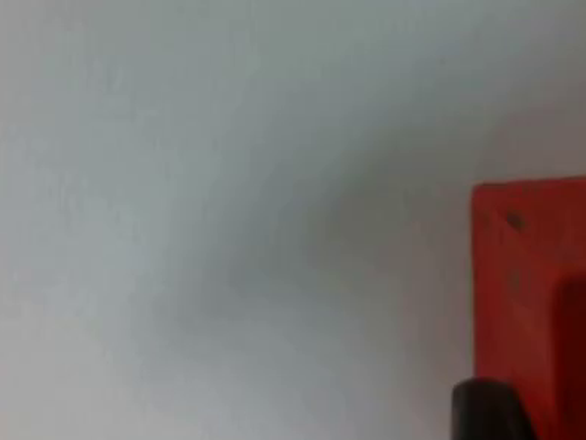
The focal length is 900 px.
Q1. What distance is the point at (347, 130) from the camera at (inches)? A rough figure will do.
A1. 5 inches

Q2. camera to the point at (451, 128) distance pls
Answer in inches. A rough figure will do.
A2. 5 inches

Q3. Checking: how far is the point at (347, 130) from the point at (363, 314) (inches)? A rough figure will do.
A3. 1 inch

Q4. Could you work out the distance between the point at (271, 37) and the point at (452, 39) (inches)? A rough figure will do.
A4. 1 inch

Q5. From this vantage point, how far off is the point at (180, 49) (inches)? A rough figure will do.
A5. 5 inches

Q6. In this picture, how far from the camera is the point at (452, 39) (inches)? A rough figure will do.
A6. 5 inches

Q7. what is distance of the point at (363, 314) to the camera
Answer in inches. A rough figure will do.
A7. 6 inches

